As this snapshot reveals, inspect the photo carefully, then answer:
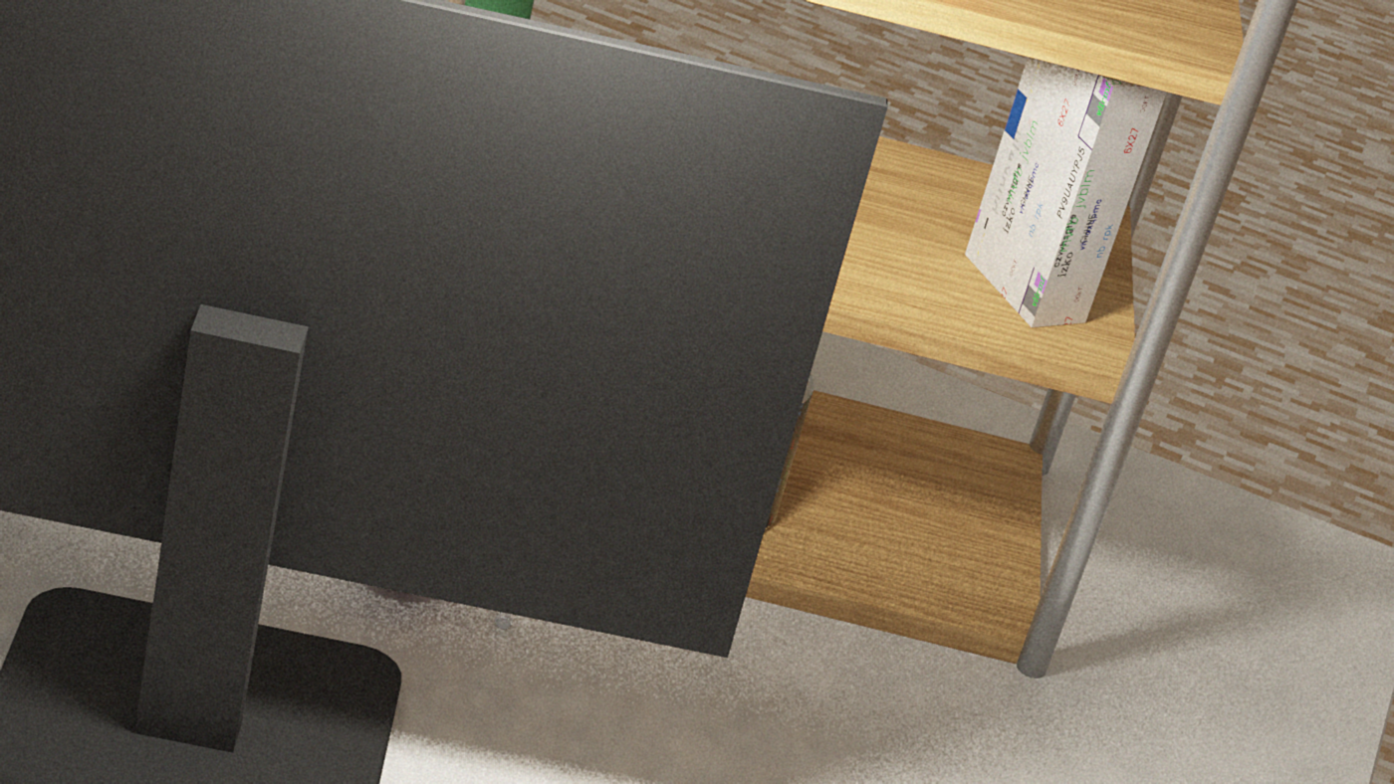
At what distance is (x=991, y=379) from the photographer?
321.3 cm

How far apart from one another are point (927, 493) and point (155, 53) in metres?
0.726

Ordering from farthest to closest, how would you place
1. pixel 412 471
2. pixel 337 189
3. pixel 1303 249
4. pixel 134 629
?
pixel 1303 249, pixel 134 629, pixel 412 471, pixel 337 189

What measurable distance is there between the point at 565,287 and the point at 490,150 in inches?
3.30

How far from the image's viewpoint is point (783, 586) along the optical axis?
1756mm

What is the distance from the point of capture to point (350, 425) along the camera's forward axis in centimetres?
143.8

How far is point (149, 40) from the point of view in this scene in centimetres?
132.1

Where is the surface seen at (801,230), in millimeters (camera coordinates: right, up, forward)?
(51, 80, 1361)

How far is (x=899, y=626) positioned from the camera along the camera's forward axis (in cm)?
176.2

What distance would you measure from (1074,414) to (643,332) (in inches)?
72.90

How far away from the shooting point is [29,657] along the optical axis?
1.558m

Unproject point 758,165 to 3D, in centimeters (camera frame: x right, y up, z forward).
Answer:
(3.0, 11.0, 134.2)

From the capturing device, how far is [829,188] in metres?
1.347

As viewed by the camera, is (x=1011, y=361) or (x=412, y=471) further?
(x=1011, y=361)

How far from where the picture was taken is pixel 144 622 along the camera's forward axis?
5.261ft

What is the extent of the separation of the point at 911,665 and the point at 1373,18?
2.873 metres

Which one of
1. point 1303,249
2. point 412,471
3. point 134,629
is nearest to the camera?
point 412,471

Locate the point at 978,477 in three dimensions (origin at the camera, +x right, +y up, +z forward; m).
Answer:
(0.193, -0.059, 1.904)

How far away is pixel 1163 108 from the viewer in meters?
1.792

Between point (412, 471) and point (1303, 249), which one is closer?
point (412, 471)

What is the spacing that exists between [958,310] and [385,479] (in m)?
0.399

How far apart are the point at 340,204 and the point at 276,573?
1.260 feet

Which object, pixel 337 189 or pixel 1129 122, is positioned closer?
pixel 337 189
